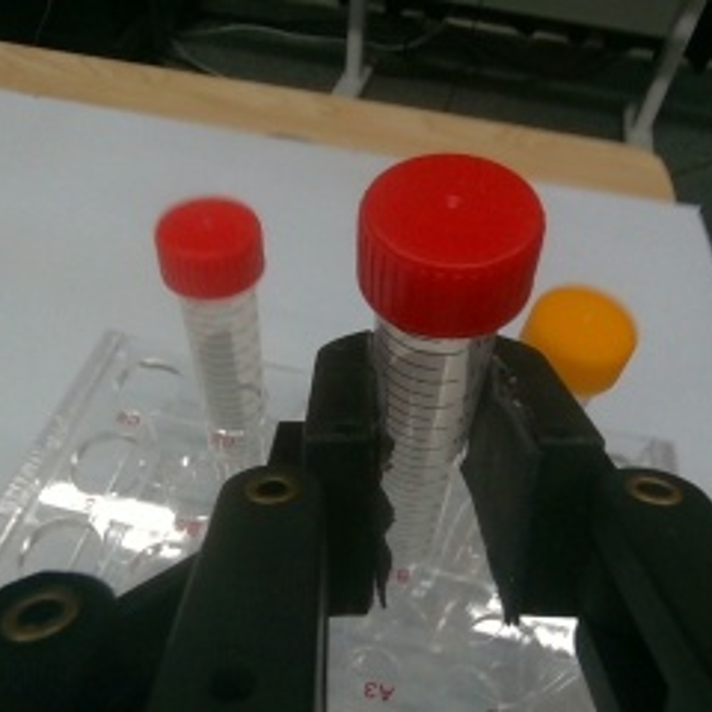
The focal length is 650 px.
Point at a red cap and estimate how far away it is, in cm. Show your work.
Pixel: (452, 223)
Edge pixels: (360, 246), (541, 246)
Apparent size = 541 − 360 = 181 px
Physical size ≈ 1.7 cm
Distance from the camera = focal length × physical size / apparent size = 650 × 1.7 / 181 = 6.1 cm
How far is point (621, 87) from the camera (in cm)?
180.0
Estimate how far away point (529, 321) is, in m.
0.13
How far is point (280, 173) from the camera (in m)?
0.36
